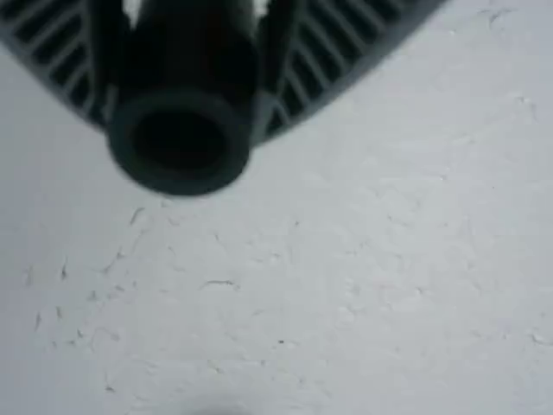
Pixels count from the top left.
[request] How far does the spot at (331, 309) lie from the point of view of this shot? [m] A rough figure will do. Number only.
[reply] 0.22
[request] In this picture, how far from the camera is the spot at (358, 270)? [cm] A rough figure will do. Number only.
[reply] 22
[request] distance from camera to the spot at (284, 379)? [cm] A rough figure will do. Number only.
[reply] 21
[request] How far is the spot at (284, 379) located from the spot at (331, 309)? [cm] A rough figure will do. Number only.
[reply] 4
